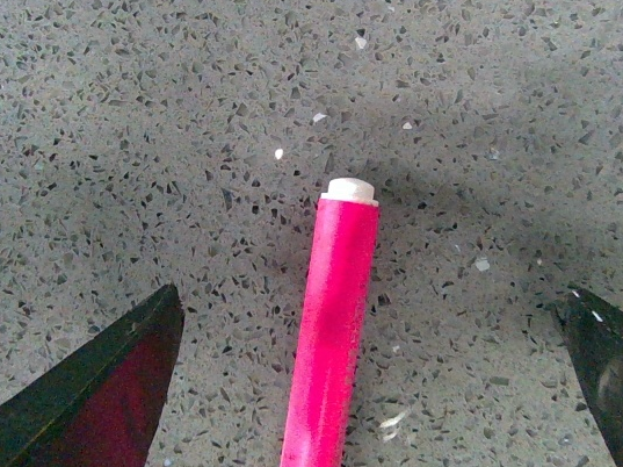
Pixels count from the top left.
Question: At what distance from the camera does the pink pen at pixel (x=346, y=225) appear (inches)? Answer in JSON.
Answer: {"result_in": 4}

